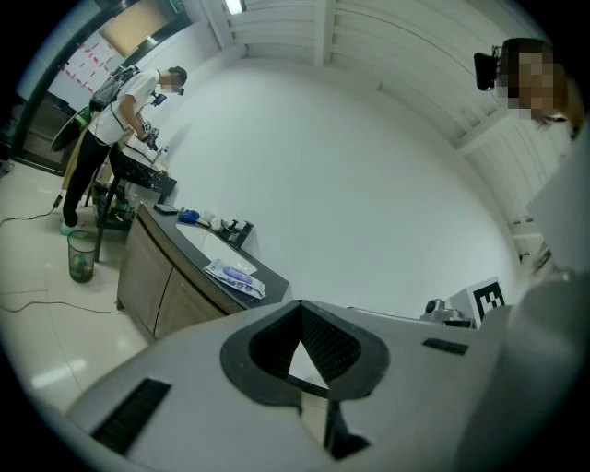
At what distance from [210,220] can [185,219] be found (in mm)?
194

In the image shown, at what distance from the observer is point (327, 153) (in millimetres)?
873

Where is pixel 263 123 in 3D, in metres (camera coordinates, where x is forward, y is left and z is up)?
(0.941, 0.272, 0.910)

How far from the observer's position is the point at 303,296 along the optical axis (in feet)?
2.710

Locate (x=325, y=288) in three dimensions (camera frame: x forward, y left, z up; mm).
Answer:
(819, -182, -335)

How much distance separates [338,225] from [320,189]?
0.259 m

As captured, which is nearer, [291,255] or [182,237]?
[182,237]

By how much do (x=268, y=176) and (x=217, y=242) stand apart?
0.549 m

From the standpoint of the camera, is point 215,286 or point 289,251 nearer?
point 215,286

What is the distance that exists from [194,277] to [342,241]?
768 millimetres

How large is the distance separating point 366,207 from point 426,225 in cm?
48.4

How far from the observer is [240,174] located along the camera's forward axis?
90.9cm

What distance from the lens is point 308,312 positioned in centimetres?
9.2

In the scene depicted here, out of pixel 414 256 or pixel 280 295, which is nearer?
pixel 280 295

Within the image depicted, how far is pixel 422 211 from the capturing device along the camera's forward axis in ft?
2.555

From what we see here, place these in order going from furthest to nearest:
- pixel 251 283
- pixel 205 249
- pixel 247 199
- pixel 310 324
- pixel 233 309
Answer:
pixel 247 199
pixel 205 249
pixel 251 283
pixel 233 309
pixel 310 324

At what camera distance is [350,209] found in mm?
833

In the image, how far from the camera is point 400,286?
0.774 metres

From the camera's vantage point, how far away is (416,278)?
30.02 inches

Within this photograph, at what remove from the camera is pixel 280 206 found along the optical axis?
0.880 meters

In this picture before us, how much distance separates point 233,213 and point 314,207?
1.779ft

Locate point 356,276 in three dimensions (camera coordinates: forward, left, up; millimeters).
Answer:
(806, -371, -261)

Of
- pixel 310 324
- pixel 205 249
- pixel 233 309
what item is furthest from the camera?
pixel 205 249
